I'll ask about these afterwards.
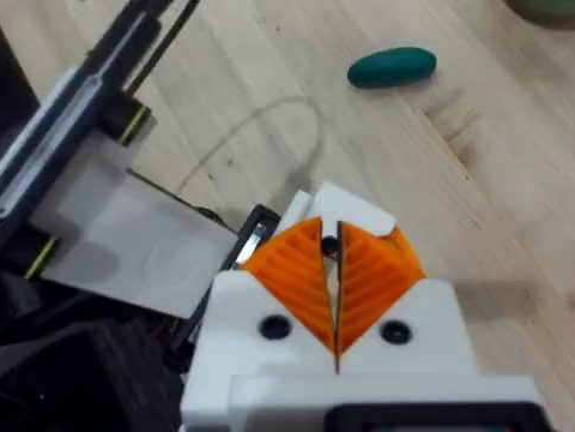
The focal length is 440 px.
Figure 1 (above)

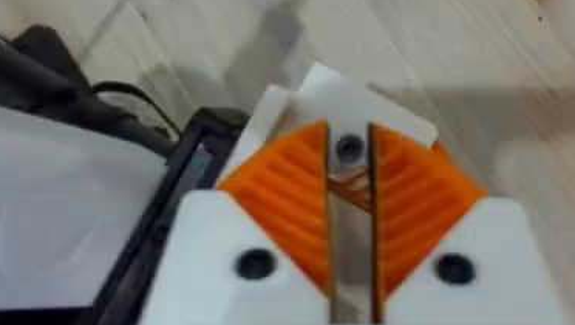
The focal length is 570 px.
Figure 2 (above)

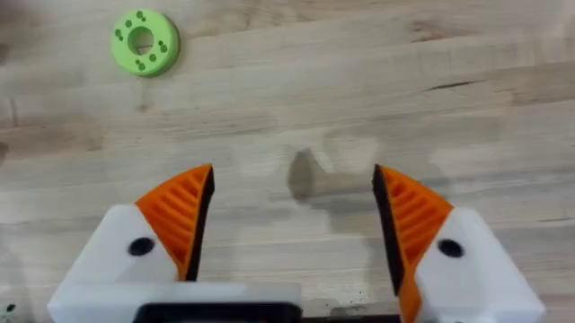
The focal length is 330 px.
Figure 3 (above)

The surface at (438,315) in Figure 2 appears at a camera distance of 106 mm.
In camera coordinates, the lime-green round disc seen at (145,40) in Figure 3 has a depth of 454 mm.
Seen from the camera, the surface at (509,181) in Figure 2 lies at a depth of 363 mm.
